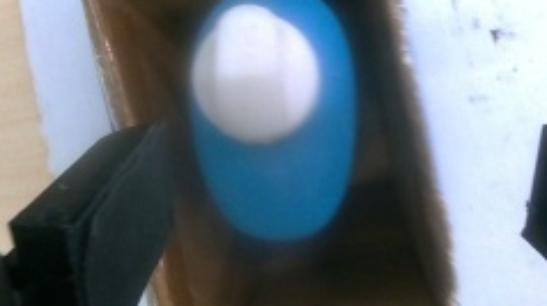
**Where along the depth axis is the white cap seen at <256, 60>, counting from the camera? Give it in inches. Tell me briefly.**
Looking through the camera, the white cap seen at <256, 60> is about 4.8 inches away.

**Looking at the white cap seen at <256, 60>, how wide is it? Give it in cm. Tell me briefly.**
For the white cap seen at <256, 60>, the width is 3.2 centimeters.

